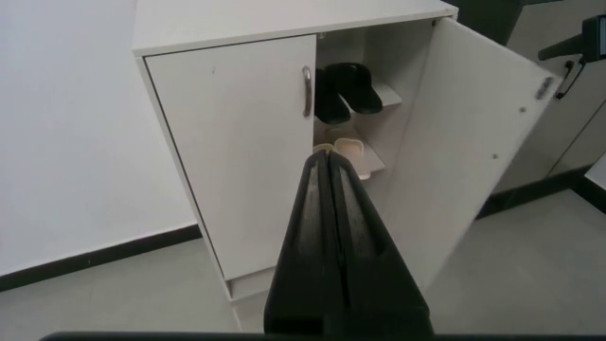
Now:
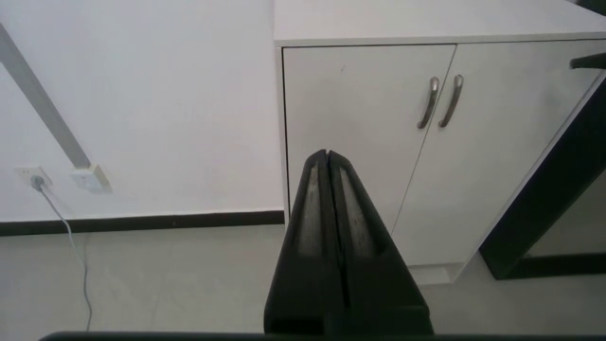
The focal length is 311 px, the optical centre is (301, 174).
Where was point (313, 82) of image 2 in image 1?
[187, 88]
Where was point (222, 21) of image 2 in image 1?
[92, 37]
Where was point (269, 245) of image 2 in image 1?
[203, 260]
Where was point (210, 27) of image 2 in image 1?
[80, 46]
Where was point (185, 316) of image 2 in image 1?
out of view
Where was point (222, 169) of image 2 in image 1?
[134, 192]
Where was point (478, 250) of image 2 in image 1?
hidden
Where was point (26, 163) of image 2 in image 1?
out of view
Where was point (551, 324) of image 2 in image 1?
[468, 268]
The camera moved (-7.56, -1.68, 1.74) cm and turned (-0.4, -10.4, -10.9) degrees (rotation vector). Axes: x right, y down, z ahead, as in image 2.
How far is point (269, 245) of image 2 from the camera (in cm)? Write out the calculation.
In image 1: (203, 260)
Lens distortion: small
Corrected for the turn = (203, 260) rotated by (0.4, 10.4, 10.9) degrees = (249, 240)
Parallax in x = 249 - 269 = -20 px
Pixels from centre = 249 - 301 = -52 px
Depth = (focal length * move right - pixels from centre * move ahead) / parallax = (311 * (-7.56) - (-52) * 1.74) / (-20) = (-2351.16 - (-90.48)) / (-20) = -2260.68 / (-20) = 113.0 cm
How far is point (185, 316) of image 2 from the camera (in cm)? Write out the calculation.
In image 1: out of view, so can't triangulate
Depth ≈ 96.1 cm
